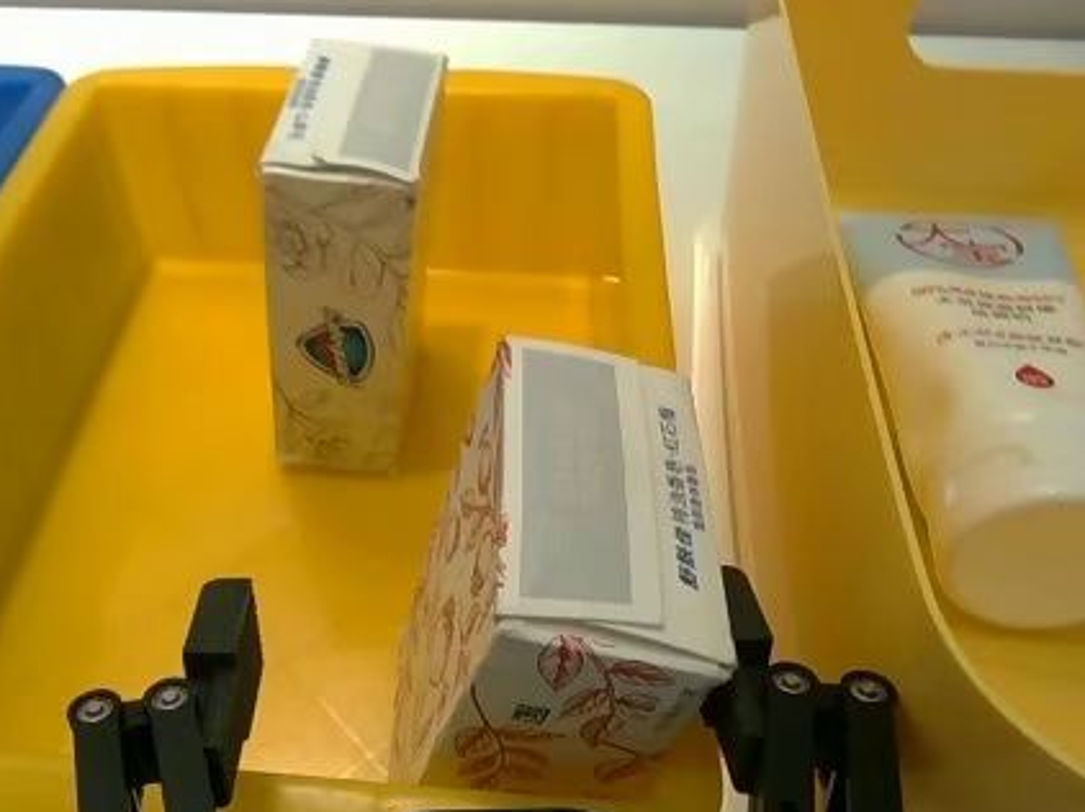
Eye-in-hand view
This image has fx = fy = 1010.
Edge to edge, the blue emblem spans 1.7 cm.
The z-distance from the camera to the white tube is 24.4 cm.
